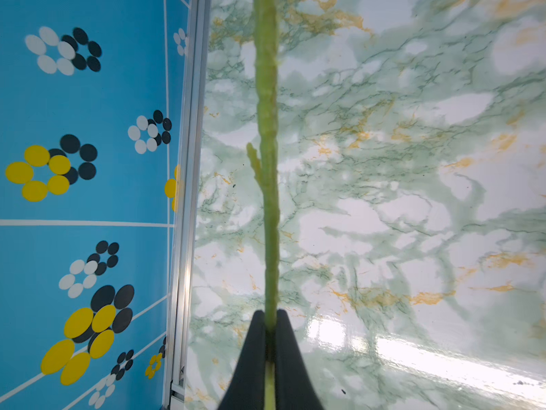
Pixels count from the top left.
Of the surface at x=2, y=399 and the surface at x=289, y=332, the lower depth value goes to the surface at x=289, y=332.
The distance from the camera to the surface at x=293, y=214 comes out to 254mm.
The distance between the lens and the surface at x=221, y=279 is 287mm.
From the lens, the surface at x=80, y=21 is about 209mm away.
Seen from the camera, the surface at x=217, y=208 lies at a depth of 285mm.
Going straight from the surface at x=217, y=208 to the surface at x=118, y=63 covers 192mm.
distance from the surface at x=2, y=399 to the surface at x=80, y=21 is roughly 329mm
